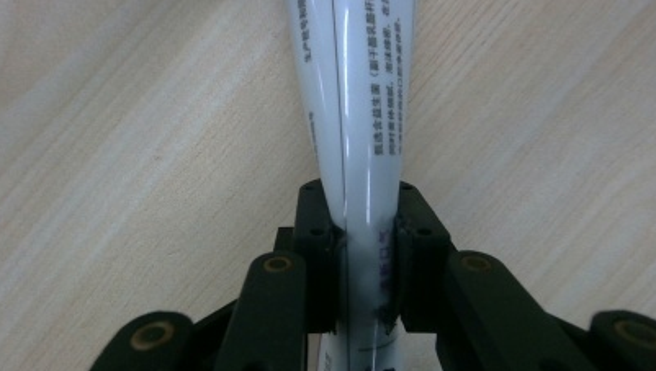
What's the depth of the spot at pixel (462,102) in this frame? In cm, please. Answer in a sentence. Looking through the camera, the spot at pixel (462,102) is about 11.4 cm away.
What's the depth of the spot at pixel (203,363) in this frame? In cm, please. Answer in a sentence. The distance from the camera to the spot at pixel (203,363) is 6.1 cm.
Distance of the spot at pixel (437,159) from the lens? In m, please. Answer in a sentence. From the lens, the spot at pixel (437,159) is about 0.115 m away.
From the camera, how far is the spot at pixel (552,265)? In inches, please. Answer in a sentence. The distance between the lens and the spot at pixel (552,265) is 4.7 in.
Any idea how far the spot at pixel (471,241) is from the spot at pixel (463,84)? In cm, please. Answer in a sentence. The estimated distance from the spot at pixel (463,84) to the spot at pixel (471,241) is 5.1 cm.
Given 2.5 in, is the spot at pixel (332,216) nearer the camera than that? No
